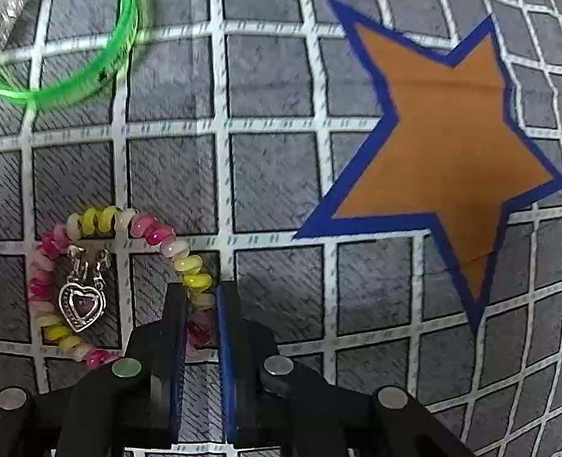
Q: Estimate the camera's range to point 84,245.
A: 126 millimetres
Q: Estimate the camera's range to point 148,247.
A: 131 millimetres
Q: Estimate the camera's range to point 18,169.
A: 120 millimetres
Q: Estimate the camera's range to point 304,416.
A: 63 millimetres
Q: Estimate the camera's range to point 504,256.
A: 161 millimetres
